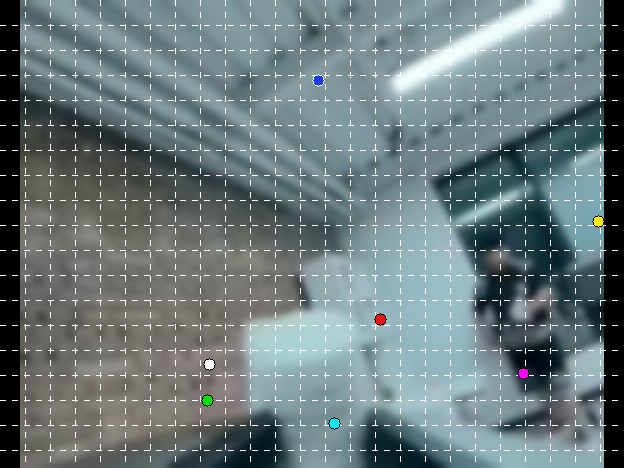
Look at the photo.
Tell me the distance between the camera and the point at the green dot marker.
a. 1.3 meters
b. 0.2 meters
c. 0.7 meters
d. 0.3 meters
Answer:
a
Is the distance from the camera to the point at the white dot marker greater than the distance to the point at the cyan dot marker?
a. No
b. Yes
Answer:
b
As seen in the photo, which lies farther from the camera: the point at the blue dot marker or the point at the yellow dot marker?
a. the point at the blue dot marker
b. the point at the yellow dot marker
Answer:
b
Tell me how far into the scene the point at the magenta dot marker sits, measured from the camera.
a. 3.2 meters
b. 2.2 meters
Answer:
b
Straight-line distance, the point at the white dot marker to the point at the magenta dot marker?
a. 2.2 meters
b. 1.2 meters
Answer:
a
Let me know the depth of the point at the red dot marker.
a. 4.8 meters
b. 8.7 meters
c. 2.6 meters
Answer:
c
